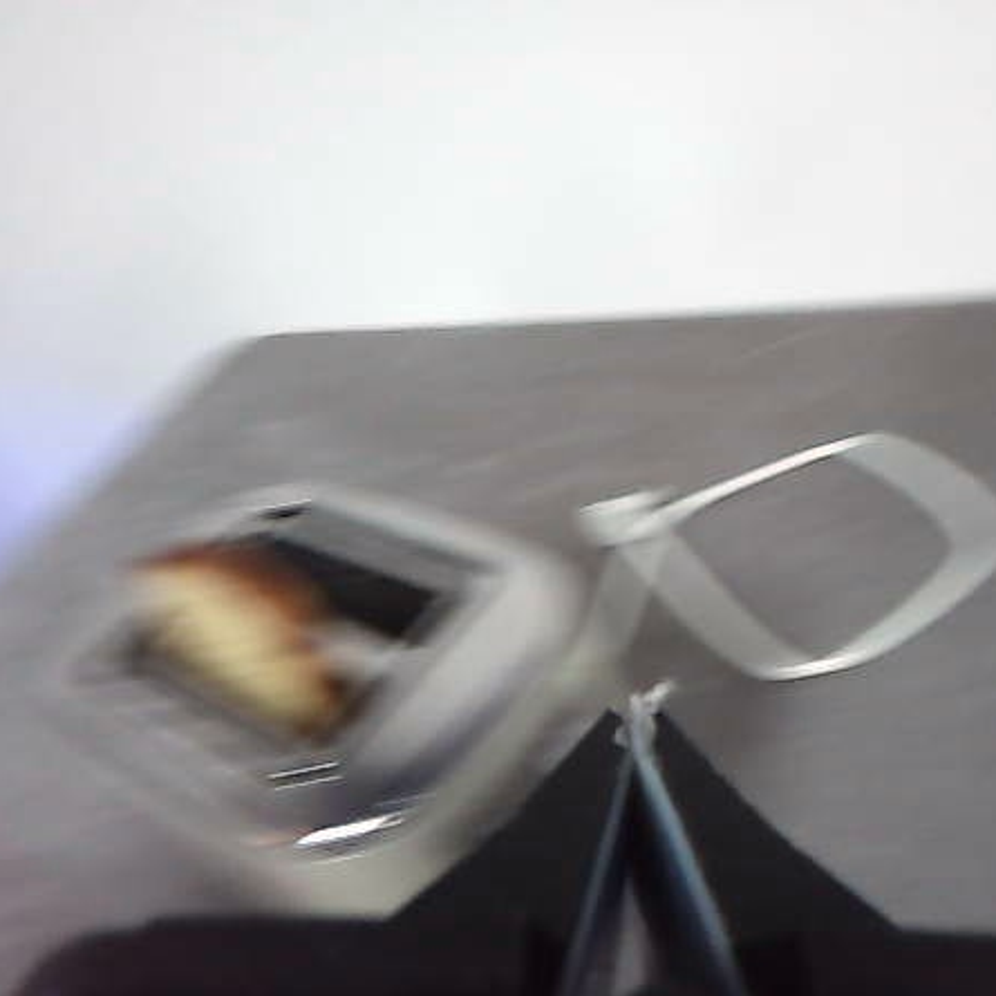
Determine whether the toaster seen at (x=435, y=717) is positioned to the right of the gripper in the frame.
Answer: No.
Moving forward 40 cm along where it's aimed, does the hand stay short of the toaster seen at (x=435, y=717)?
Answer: No.
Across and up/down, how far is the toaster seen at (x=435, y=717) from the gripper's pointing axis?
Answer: Left 8.3 cm, then down 13.5 cm.
